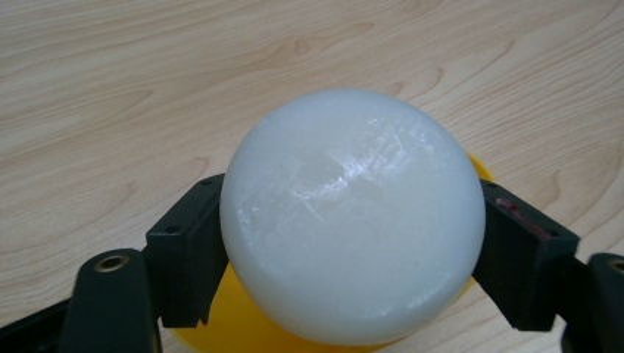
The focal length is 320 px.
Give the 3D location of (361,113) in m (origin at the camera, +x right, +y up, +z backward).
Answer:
(0.013, 0.016, -0.082)

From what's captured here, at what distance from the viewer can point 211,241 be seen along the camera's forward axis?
3.06 inches

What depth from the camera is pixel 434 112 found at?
0.205m

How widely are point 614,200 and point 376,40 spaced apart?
0.177 metres

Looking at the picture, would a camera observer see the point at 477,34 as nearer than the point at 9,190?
No

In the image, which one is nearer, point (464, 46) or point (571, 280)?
point (571, 280)

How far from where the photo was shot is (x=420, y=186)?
75mm

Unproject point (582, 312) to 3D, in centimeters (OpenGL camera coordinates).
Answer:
(5.4, -2.7, -6.3)

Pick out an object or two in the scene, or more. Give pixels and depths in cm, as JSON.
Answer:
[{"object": "white ball", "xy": [352, 216], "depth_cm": 7.2}]

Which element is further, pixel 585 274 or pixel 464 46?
pixel 464 46

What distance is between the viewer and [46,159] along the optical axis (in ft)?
0.599

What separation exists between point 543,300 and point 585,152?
178 mm

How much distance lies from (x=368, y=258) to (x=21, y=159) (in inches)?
8.41

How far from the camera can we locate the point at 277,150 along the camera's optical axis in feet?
0.257

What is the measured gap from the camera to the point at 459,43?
0.232 m

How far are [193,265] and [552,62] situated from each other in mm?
272

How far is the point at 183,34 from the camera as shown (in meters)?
0.227

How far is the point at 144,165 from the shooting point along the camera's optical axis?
0.183 metres
